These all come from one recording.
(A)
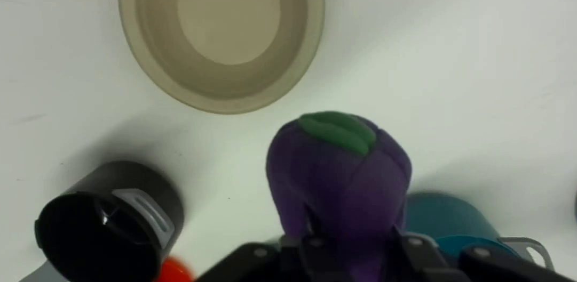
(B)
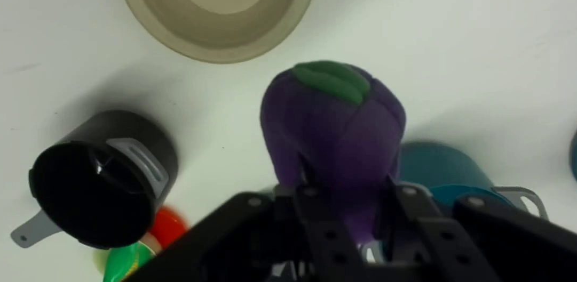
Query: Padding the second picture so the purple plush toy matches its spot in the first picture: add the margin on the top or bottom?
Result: top
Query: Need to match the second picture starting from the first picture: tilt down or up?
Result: down
